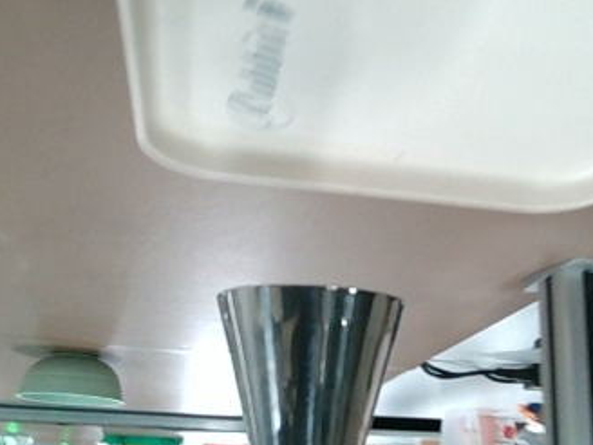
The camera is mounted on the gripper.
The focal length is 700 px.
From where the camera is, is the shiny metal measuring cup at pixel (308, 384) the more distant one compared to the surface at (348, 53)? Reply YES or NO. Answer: NO.
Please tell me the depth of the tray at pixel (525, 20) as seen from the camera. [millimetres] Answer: About 233 millimetres.
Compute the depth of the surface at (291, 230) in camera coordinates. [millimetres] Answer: About 442 millimetres.
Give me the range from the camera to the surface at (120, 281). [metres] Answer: About 0.577 metres.
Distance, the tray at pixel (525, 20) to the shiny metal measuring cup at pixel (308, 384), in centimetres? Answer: About 15.7 centimetres.
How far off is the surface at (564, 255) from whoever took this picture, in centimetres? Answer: About 45.3 centimetres.
